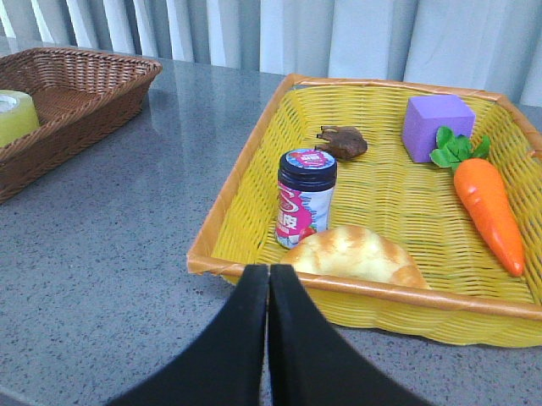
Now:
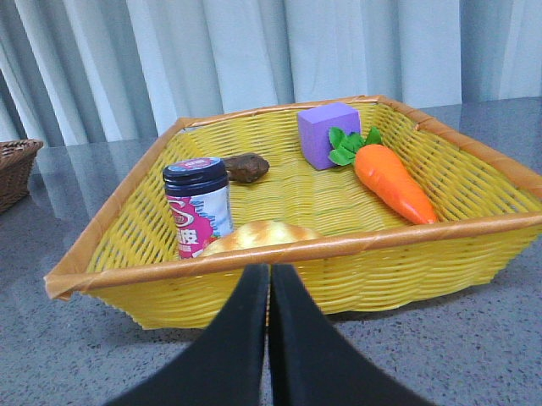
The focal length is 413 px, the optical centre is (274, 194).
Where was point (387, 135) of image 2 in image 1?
[496, 145]
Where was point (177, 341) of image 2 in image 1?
hidden
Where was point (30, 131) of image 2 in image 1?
[144, 39]
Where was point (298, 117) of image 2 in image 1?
[409, 103]
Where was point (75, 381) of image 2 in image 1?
[183, 319]
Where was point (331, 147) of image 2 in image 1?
[435, 146]
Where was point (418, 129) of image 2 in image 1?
[532, 156]
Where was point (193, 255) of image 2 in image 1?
[289, 238]
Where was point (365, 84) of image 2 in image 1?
[487, 68]
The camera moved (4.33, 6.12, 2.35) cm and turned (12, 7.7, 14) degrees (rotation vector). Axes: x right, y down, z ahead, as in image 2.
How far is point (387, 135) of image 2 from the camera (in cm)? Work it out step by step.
In image 1: (496, 145)
Lens distortion: small
Without the rotation = (496, 145) rotated by (-12, -7.7, -14) degrees = (420, 189)
Disparity in y = 189 − 135 = 54 px
Pixels from centre = 189 − 194 = -5 px
Depth = (focal length × move down − pixels from centre × move ahead) / disparity = (413 × 6.12 − (-5) × 2.35) / 54 = (2527.56 − (-11.75)) / 54 = 2539.31 / 54 = 47.0 cm
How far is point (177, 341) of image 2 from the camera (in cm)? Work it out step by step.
In image 1: hidden, so can't triangulate
Depth by eye ≈ 26.3 cm
